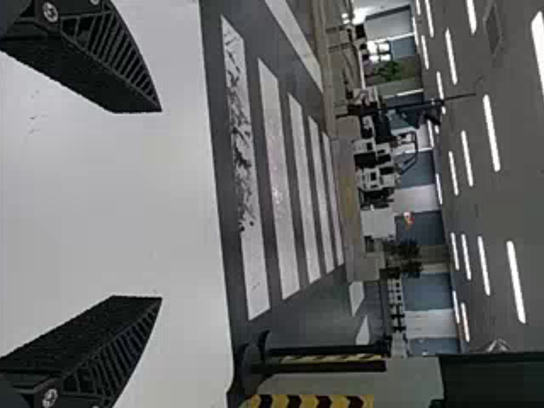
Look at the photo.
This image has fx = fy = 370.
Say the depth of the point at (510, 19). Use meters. That's 4.373 m.
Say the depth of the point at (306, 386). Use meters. That's 2.489 m.
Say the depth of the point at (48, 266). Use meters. That's 0.394 m.
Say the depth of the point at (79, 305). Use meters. That's 0.422 m.
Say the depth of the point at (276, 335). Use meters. That's 3.010 m.
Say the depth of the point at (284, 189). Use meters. That's 3.709 m.
